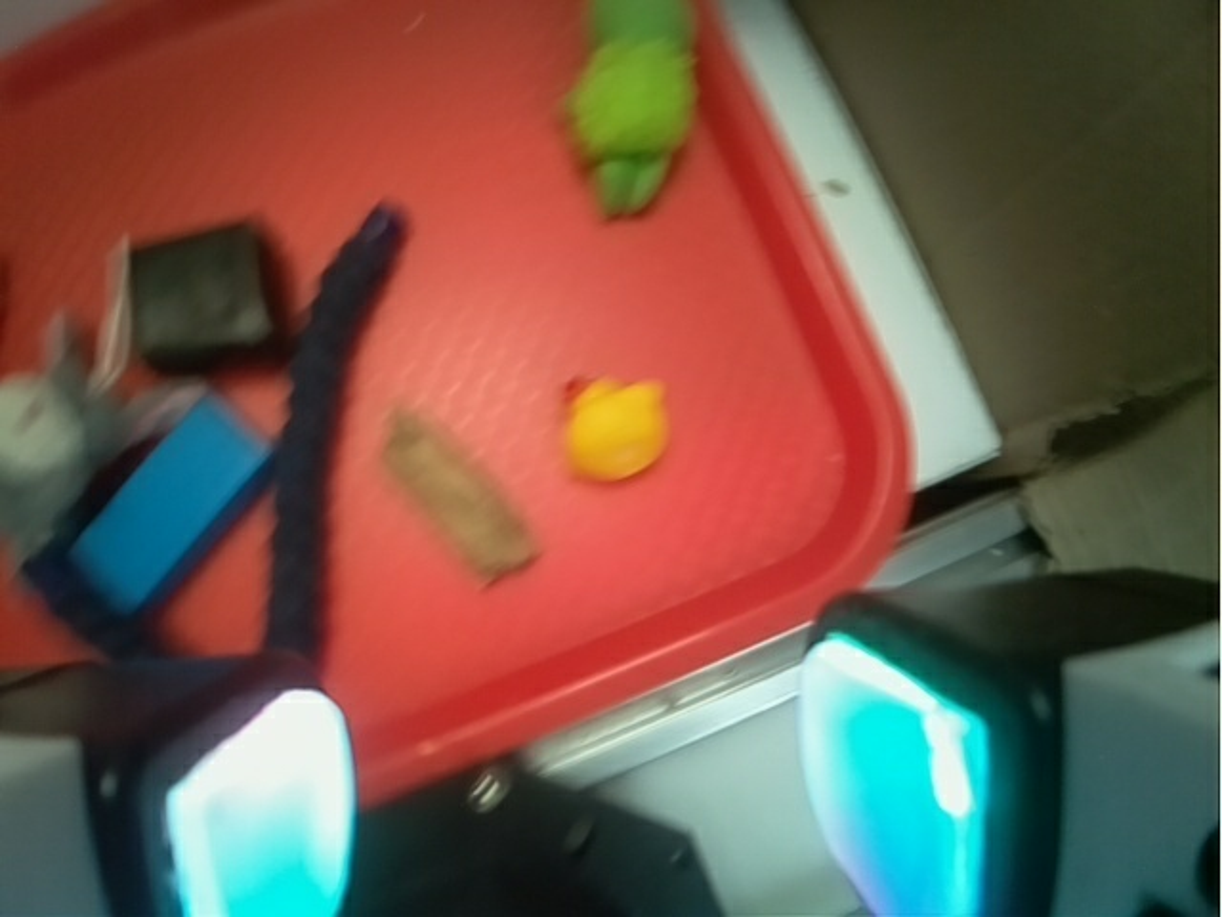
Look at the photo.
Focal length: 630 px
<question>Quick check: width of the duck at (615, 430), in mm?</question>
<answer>36 mm.</answer>
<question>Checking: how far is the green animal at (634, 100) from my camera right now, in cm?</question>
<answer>21.6 cm.</answer>
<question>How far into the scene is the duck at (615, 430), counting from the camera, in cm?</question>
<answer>21.0 cm.</answer>
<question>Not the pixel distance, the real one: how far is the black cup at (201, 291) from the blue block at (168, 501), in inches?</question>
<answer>2.7 in.</answer>
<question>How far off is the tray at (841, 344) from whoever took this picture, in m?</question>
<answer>0.220 m.</answer>
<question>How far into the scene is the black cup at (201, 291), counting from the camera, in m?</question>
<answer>0.195 m.</answer>
